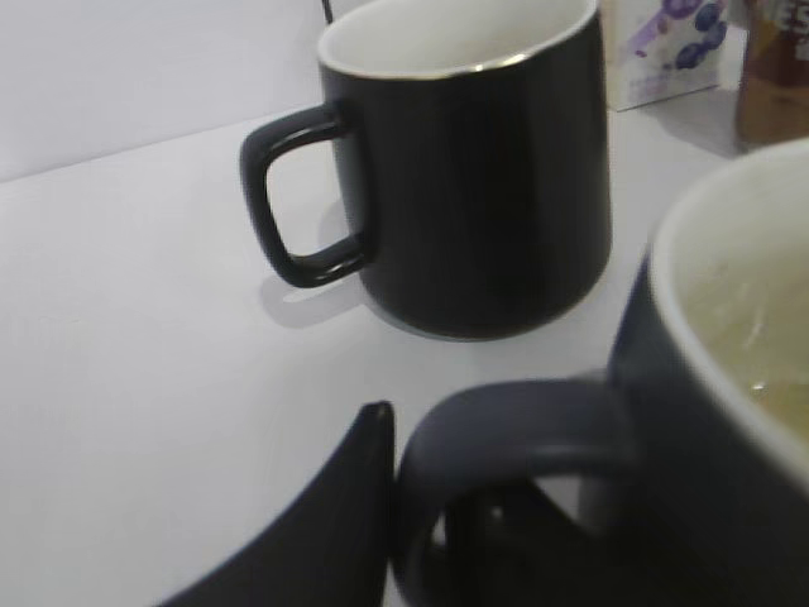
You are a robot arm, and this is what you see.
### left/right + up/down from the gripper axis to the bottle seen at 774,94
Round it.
13 cm right, then 6 cm up

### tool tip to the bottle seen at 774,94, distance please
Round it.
20 cm

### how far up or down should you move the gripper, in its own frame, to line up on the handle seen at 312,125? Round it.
5 cm up

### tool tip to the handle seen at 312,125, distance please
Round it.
10 cm

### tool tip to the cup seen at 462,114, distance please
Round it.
8 cm

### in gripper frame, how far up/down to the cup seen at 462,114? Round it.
6 cm up

